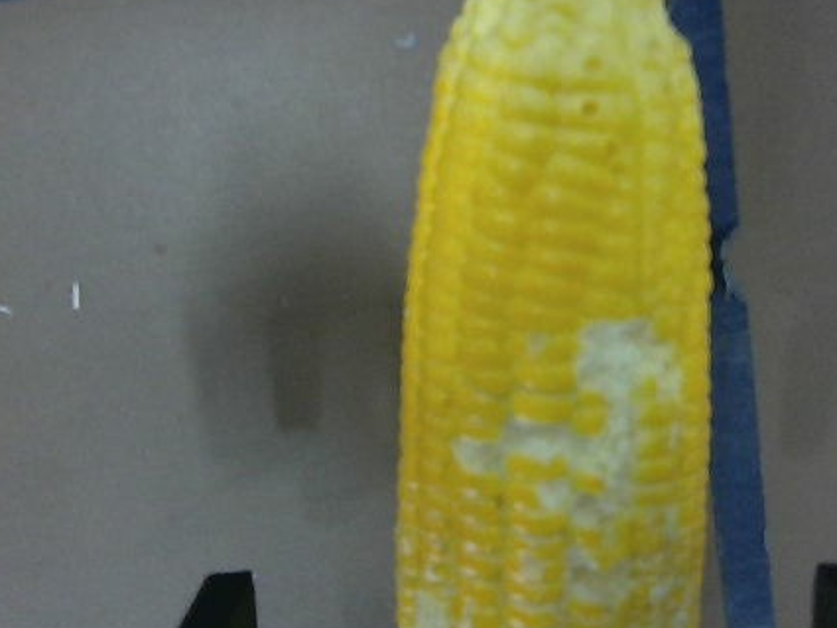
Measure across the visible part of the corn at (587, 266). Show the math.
Real span ≈ 4.3 cm
Edge pixels: (410, 261), (707, 270)
Span in pixels = sqrt((707 - 410)^2 + (270 - 261)^2) = 297 px
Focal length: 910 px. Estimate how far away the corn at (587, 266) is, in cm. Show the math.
Depth = focal length * real span / span in pixels = 910 * 4.3 / 297 = 13.2 cm
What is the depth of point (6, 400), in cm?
17.1
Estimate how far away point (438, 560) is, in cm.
13.4
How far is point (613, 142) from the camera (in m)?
0.121
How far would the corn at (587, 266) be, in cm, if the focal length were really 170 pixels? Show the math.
Depth = focal length * real span / span in pixels = 170 * 4.3 / 297 = 2.5 cm
